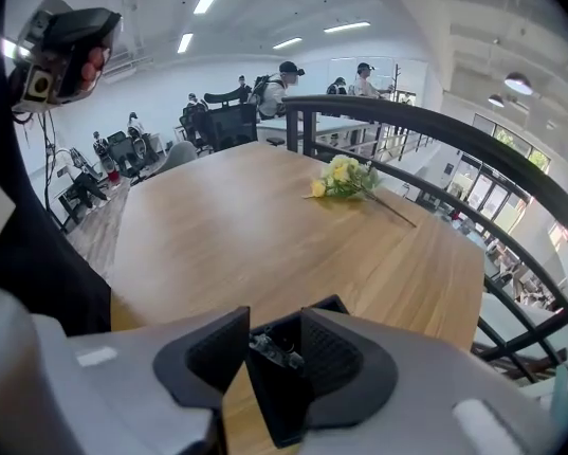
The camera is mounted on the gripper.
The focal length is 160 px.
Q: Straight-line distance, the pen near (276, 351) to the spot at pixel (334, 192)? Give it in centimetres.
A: 40.2 cm
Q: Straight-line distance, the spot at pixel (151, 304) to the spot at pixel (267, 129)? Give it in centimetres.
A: 162.3 cm
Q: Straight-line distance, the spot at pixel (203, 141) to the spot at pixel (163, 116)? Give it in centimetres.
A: 260.2 cm
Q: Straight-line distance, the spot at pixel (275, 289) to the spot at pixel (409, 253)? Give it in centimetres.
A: 28.3 cm
